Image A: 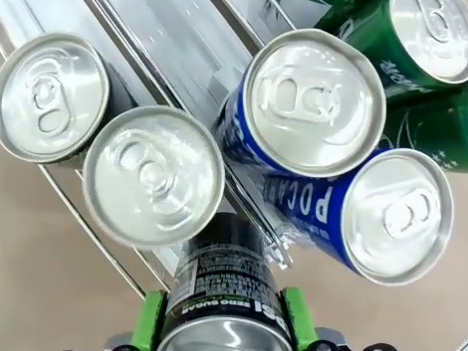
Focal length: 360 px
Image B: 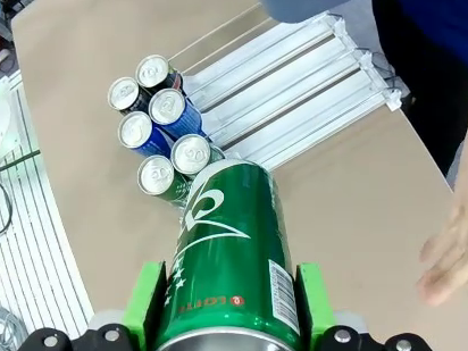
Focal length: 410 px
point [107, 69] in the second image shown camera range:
75 cm
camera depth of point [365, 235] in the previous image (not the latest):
12 cm
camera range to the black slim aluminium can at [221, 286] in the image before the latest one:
12 cm
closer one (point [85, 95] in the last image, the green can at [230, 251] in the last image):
The green can at [230, 251] in the last image
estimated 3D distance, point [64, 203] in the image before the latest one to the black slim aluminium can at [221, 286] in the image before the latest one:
18 cm
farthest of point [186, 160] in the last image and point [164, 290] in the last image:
Point [186, 160] in the last image
